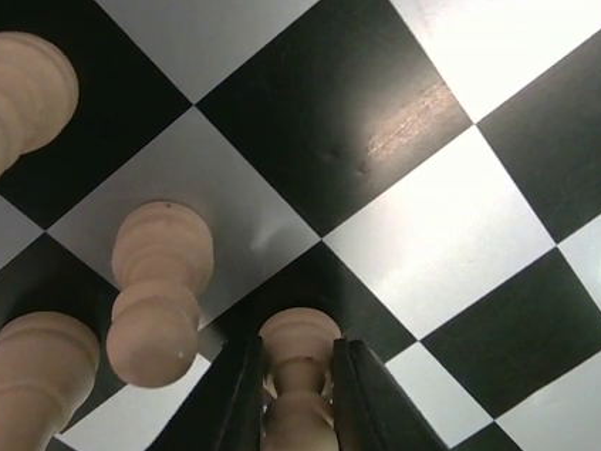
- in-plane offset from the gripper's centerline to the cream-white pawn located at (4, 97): Left by 32 mm / up by 53 mm
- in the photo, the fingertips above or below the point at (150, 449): Above
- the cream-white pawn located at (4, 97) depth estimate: 61 mm
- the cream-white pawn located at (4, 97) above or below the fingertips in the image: Above
